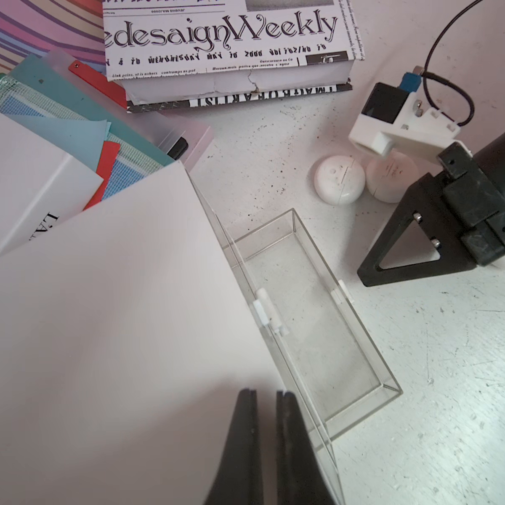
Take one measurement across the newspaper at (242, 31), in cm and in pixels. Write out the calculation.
Physical size ≈ 25.0 cm
Endpoints: (105, 40), (355, 25)
Size in the image = √((355 - 105)² + (40 - 25)²) = 250 px
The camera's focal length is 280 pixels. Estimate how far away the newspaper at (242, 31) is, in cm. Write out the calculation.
Distance from the camera = focal length × physical size / size in the image = 280 × 25.0 / 250 = 28.0 cm
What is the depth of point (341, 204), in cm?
28.1
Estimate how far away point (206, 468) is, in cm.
9.6
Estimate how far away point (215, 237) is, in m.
0.12
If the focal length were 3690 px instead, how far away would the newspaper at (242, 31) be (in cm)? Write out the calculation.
Distance from the camera = focal length × physical size / size in the image = 3690 × 25.0 / 250 = 369.0 cm
